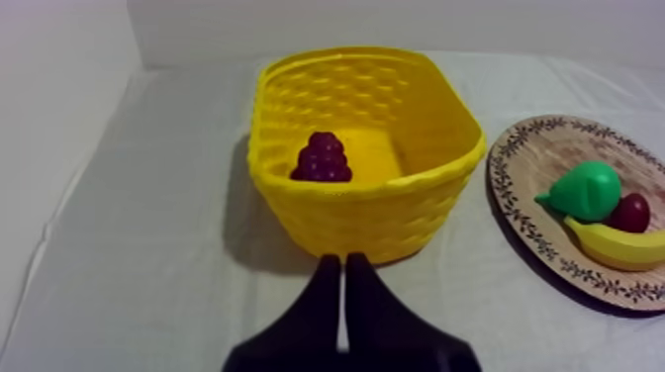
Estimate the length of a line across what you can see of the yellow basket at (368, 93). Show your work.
Physical span ≈ 17.6 cm
Opposite edges: (251, 139), (474, 167)
Apparent span = √((474 − 251)² + (167 − 139)²) = 225 px
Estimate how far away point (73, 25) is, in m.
0.417
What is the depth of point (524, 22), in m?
0.625
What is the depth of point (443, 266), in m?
0.340
